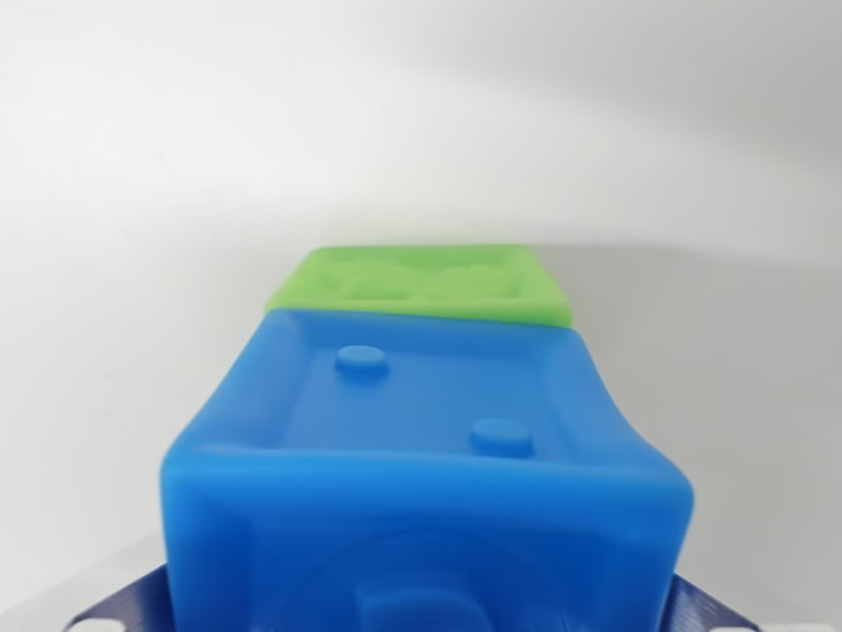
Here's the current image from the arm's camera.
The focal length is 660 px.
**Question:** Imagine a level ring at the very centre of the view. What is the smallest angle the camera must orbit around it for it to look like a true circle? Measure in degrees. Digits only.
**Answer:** 17

